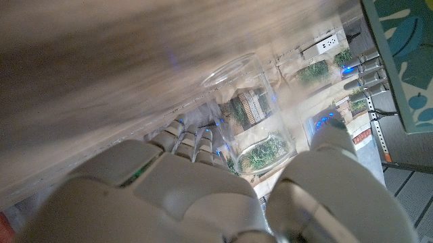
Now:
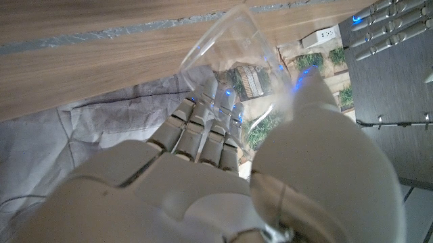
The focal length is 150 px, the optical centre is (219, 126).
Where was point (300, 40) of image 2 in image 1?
[300, 53]
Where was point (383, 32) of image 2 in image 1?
[376, 79]
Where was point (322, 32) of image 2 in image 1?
[323, 43]
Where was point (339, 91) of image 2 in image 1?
[349, 95]
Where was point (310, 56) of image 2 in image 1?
[313, 66]
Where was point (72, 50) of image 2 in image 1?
[90, 155]
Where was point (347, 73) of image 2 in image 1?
[356, 75]
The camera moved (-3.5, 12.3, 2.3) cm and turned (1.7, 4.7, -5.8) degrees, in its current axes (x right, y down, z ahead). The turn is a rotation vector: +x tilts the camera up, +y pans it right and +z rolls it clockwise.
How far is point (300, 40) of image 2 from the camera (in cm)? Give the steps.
Match in image 1: (300, 53)
Lens distortion: small, but non-square pixels can throw off triangulation
Depth by eye ≈ 73.3 cm
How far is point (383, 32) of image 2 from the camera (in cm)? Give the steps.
Match in image 1: (376, 79)
Lens distortion: small, but non-square pixels can throw off triangulation
Depth by eye ≈ 28.9 cm
